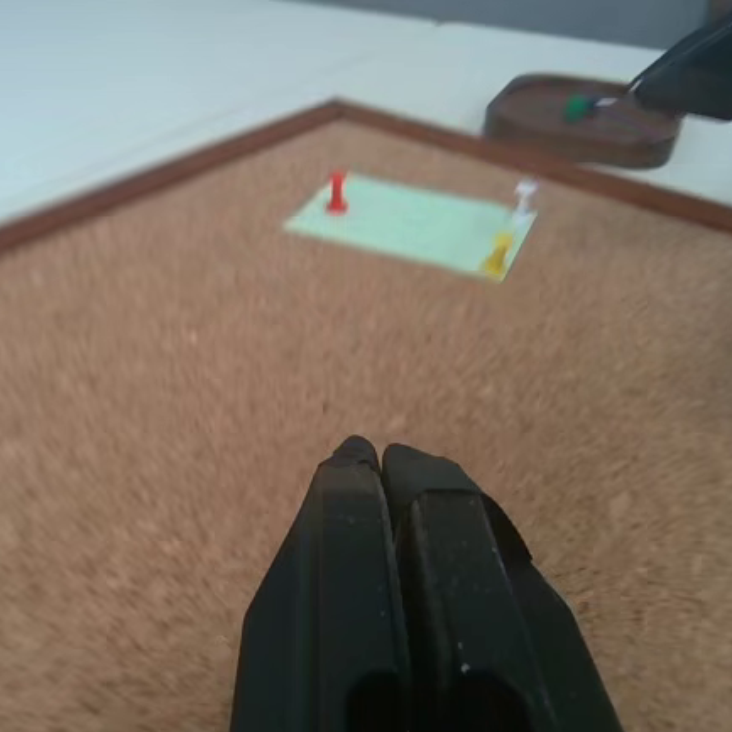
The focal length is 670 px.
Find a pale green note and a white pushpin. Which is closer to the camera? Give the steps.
Pale green note: pixel (415, 223), depth: about 22.6 cm
White pushpin: pixel (528, 186), depth: about 25.0 cm
Depths: 22.6 < 25.0
Answer: pale green note
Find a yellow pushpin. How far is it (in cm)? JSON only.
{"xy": [494, 266], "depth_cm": 20.4}
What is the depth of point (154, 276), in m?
0.20
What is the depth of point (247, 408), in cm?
15.4
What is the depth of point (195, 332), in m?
0.18
